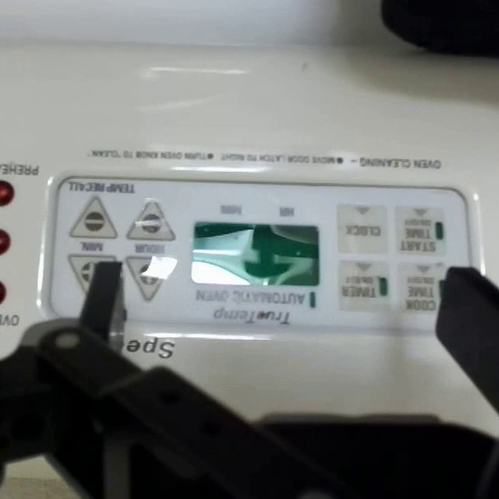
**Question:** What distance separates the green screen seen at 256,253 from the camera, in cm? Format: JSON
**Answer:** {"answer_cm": 21}

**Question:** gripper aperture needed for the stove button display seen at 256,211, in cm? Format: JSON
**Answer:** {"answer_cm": 5}

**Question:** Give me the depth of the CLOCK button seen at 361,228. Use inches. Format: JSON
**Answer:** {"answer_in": 8}

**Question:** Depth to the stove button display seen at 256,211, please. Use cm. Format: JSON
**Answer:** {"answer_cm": 21}

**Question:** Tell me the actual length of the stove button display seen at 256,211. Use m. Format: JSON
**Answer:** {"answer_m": 0.15}

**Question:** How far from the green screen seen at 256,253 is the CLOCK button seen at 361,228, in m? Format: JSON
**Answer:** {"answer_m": 0.04}

